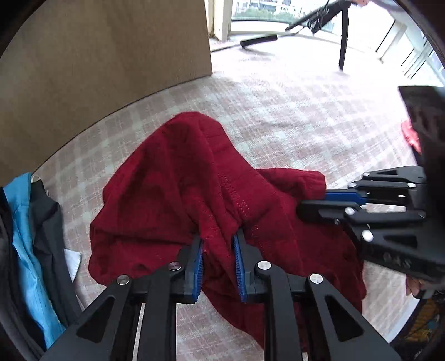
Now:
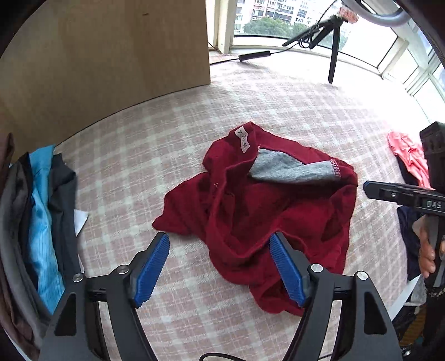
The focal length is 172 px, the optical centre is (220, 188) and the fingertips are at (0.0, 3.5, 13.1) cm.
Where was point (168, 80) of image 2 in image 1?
[159, 74]
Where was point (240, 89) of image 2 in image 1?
[250, 79]
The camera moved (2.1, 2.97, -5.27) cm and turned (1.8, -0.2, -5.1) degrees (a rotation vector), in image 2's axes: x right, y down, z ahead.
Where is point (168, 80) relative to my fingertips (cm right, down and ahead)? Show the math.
Same point in image 1: (159, 74)
Lens distortion: too large to triangulate
Depth ≈ 22.9 cm
Right of the camera ≈ -8.4 cm
Down from the camera ≈ -17.5 cm
Offset = (right, down, depth) - fingertips = (-8.4, -17.5, 22.9) - (0.0, 3.5, 13.1) = (-8.4, -21.0, 9.8) cm
Between the fingers? no
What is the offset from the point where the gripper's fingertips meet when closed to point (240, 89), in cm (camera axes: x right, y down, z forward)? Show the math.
Same point in image 1: (250, 79)
Lens distortion: too large to triangulate
Depth ≈ 26.4 cm
Right of the camera ≈ 3.6 cm
Down from the camera ≈ -17.3 cm
Offset = (right, down, depth) - fingertips = (3.6, -17.3, 26.4) - (0.0, 3.5, 13.1) = (3.6, -20.8, 13.3) cm
Between the fingers? no
